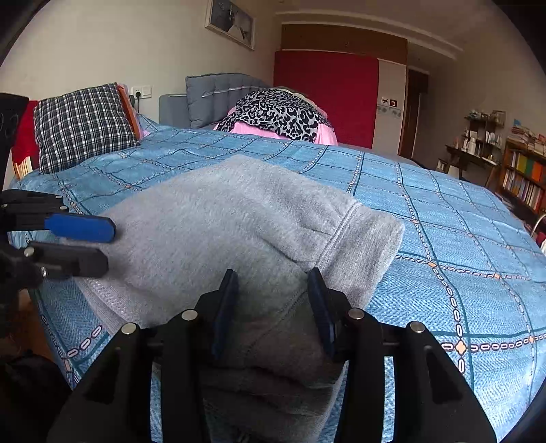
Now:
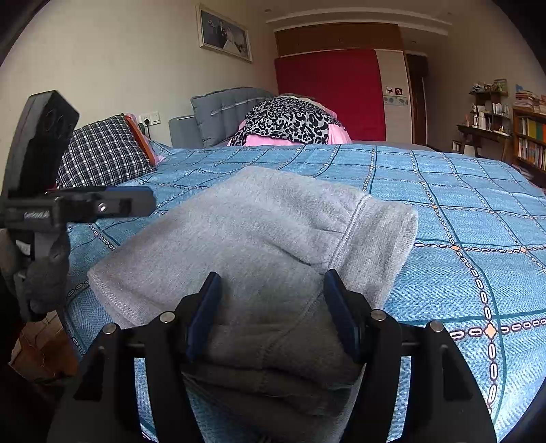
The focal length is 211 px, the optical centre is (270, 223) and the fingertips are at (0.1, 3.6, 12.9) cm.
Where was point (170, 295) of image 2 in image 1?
[150, 280]
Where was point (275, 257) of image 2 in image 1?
[261, 251]
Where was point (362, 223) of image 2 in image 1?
[351, 228]
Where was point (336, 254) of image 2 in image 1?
[323, 254]
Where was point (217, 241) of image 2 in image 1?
[204, 228]
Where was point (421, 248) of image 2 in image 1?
[399, 260]
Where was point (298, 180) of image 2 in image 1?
[291, 177]
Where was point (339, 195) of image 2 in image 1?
[332, 197]
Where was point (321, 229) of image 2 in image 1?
[311, 229]
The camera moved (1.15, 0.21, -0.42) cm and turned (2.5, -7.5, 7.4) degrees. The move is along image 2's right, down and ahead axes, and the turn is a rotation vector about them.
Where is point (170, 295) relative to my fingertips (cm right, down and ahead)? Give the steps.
Match in image 1: (150, 280)
Lens distortion: too large to triangulate
Estimated depth ≈ 12.5 cm
Right of the camera ≈ -6.8 cm
Down from the camera ≈ 4.9 cm
From the fingertips = (right, down, depth) - fingertips = (-6.8, 4.9, 12.5) - (0.1, 3.6, 12.9) = (-6.9, 1.3, -0.4) cm
Between the fingers? no
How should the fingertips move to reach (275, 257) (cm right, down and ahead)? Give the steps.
Match in image 1: (261, 251)
Lens distortion: small
With the camera's turn undone = (261, 251) rotated by (-2.5, 7.5, -7.4) degrees = (293, 260)
Disparity in x = 293 - 275 = 18 px
Pixels from centre = 293 - 270 = 23 px
Depth = (focal length * move right - pixels from centre * move ahead) / disparity = (211 * 1.15 - 23 * (-0.42)) / 18 = (242.65 - (-9.66)) / 18 = 252.31 / 18 = 14.0 cm
Right of the camera = (x - centre x) * depth / focal length = (275 - 270) * 14.0 / 211 = 0.3 cm
Down from the camera = (y - centre y) * depth / focal length = (257 - 223) * 14.0 / 211 = 2.3 cm
From the fingertips = (right, down, depth) - fingertips = (0.3, 2.3, 14.0) - (0.1, 3.6, 12.9) = (0.2, -1.3, 1.1) cm
Between the fingers? maybe
